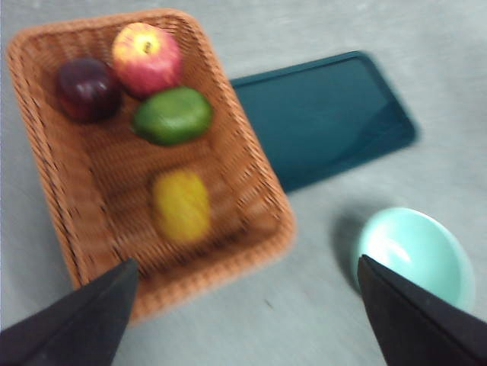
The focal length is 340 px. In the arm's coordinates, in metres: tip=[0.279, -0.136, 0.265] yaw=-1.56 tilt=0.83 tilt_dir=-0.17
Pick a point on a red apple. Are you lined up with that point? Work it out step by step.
Red apple: at (148, 57)
Going straight down, the gripper lands at: (203, 322)
Gap right in the picture ≈ -0.073 m
Gap up in the picture ≈ 0.235 m
Picture right, in the arm's axes = (cos(yaw), sin(yaw)) = (cos(-1.56), sin(-1.56)) = (0.011, -1.000)
Picture up, in the arm's axes = (-sin(yaw), cos(yaw)) = (1.000, 0.011)
Move = gap right · picture right + gap up · picture up = -0.073 · (0.011, -1.000) + 0.235 · (1.000, 0.011) = (0.234, 0.076) m
New position = tip + move = (0.279, -0.136) + (0.234, 0.076) = (0.513, -0.060) m
Length of the move = √(0.234² + 0.076²) = 0.246 m
Lined up (within 0.02 m)? 0.246 ≥ 0.02, so no
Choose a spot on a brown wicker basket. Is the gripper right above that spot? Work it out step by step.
Brown wicker basket: at (259, 194)
Going straight down, the gripper lands at: (203, 322)
Gap right in the picture ≈ 0.046 m
Gap up in the picture ≈ 0.117 m
Picture right, in the arm's axes = (cos(yaw), sin(yaw)) = (cos(-1.56), sin(-1.56)) = (0.011, -1.000)
Picture up, in the arm's axes = (-sin(yaw), cos(yaw)) = (1.000, 0.011)
Move = gap right · picture right + gap up · picture up = 0.046 · (0.011, -1.000) + 0.117 · (1.000, 0.011) = (0.118, -0.045) m
New position = tip + move = (0.279, -0.136) + (0.118, -0.045) = (0.397, -0.181) m
Length of the move = √(0.118² + (-0.045)²) = 0.126 m
Lined up (within 0.02 m)? 0.126 ≥ 0.02, so no
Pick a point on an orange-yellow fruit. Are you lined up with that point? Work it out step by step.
Orange-yellow fruit: at (182, 205)
Going straight down, the gripper lands at: (203, 322)
Gap right in the picture ≈ -0.029 m
Gap up in the picture ≈ 0.093 m
Picture right, in the arm's axes = (cos(yaw), sin(yaw)) = (cos(-1.56), sin(-1.56)) = (0.011, -1.000)
Picture up, in the arm's axes = (-sin(yaw), cos(yaw)) = (1.000, 0.011)
Move = gap right · picture right + gap up · picture up = -0.029 · (0.011, -1.000) + 0.093 · (1.000, 0.011) = (0.093, 0.030) m
New position = tip + move = (0.279, -0.136) + (0.093, 0.030) = (0.372, -0.106) m
Length of the move = √(0.093² + 0.030²) = 0.098 m
Lined up (within 0.02 m)? 0.098 ≥ 0.02, so no
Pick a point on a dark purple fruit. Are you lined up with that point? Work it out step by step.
Dark purple fruit: at (87, 89)
Going straight down, the gripper lands at: (203, 322)
Gap right in the picture ≈ -0.125 m
Gap up in the picture ≈ 0.197 m
Picture right, in the arm's axes = (cos(yaw), sin(yaw)) = (cos(-1.56), sin(-1.56)) = (0.011, -1.000)
Picture up, in the arm's axes = (-sin(yaw), cos(yaw)) = (1.000, 0.011)
Move = gap right · picture right + gap up · picture up = -0.125 · (0.011, -1.000) + 0.197 · (1.000, 0.011) = (0.196, 0.127) m
New position = tip + move = (0.279, -0.136) + (0.196, 0.127) = (0.475, -0.009) m
Length of the move = √(0.196² + 0.127²) = 0.234 m
Lined up (within 0.02 m)? 0.234 ≥ 0.02, so no
